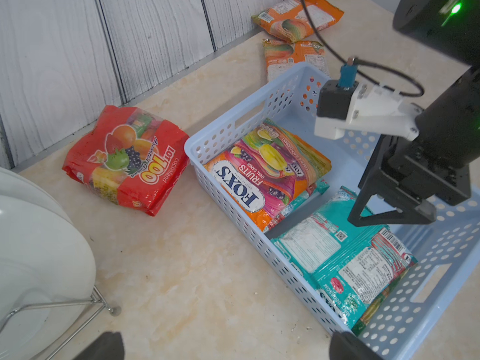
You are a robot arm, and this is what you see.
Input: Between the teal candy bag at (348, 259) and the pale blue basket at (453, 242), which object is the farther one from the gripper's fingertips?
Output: The pale blue basket.
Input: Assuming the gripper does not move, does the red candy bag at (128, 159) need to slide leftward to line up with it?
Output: No.
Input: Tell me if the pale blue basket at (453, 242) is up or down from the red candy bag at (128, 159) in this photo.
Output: Down.
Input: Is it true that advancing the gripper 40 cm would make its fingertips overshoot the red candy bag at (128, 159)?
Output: Yes.
